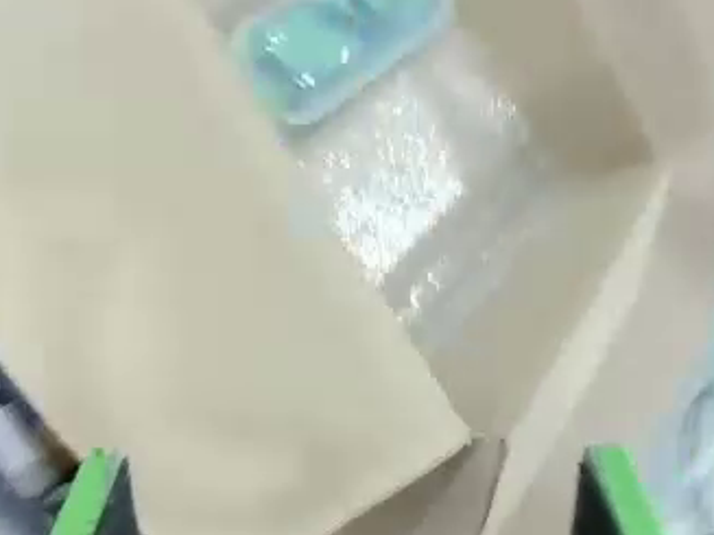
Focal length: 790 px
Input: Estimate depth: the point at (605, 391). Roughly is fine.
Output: 22 in.
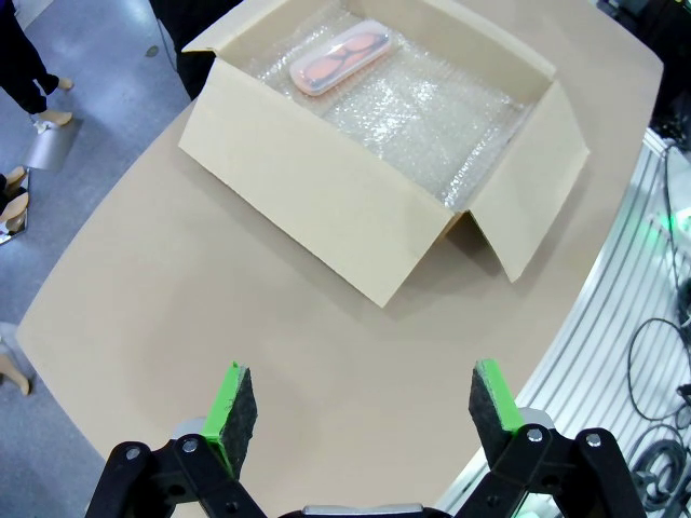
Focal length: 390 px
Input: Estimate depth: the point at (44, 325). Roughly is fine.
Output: 17 in.
